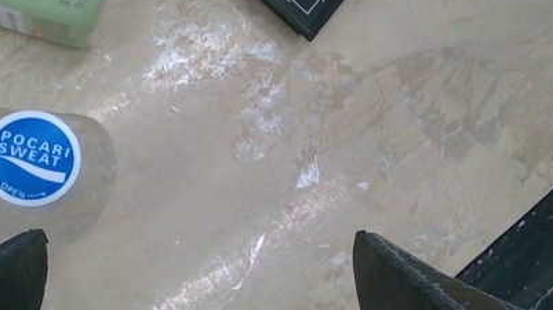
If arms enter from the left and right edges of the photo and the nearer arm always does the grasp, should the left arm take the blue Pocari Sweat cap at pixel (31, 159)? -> yes
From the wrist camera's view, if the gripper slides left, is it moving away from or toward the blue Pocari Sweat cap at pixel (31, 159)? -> toward
